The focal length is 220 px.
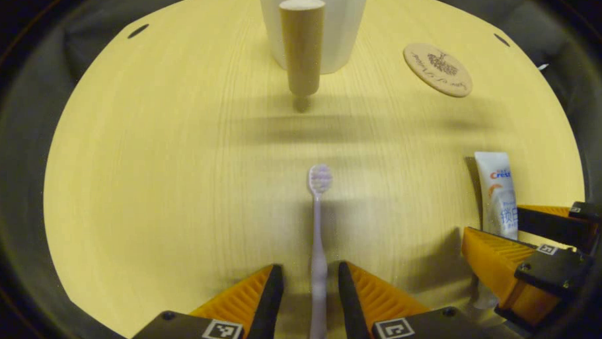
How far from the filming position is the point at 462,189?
0.151 metres

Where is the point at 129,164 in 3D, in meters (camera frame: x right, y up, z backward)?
(-0.176, 0.008, -0.165)

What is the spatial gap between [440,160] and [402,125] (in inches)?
1.93

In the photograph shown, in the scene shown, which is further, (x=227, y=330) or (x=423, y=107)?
(x=423, y=107)

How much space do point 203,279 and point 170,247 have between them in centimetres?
4.1

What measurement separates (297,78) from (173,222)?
0.159m

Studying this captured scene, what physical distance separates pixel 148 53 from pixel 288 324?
0.434m

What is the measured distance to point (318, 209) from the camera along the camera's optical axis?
0.481ft

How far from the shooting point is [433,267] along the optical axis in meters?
0.134

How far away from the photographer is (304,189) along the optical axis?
0.507ft

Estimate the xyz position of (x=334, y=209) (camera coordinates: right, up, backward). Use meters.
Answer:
(0.024, -0.033, -0.151)

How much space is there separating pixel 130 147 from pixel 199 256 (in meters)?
0.151

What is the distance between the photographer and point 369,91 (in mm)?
178

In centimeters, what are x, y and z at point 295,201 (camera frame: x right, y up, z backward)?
(-0.4, -2.7, -15.2)

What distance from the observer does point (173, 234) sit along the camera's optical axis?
0.146 metres

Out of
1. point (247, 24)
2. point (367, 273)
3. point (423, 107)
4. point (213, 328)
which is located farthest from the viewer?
point (247, 24)

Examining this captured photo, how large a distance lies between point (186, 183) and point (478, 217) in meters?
0.267

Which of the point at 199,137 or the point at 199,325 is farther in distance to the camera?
the point at 199,137

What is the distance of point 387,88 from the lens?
0.179 meters

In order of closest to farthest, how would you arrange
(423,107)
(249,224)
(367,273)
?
(367,273) < (249,224) < (423,107)

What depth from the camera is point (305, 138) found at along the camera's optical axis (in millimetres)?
166

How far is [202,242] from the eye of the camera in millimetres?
144

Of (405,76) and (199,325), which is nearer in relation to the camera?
(199,325)
